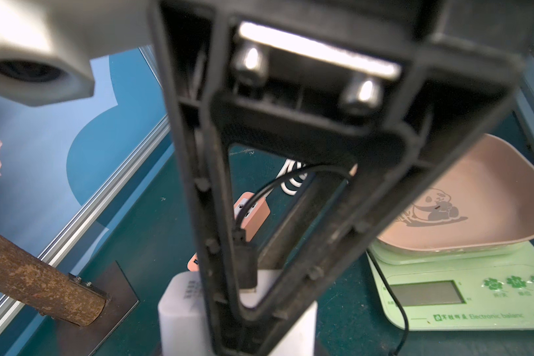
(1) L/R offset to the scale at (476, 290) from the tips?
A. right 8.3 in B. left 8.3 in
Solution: A
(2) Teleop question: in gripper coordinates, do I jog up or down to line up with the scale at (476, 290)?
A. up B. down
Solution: B
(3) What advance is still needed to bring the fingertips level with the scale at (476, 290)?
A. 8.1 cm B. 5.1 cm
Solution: A
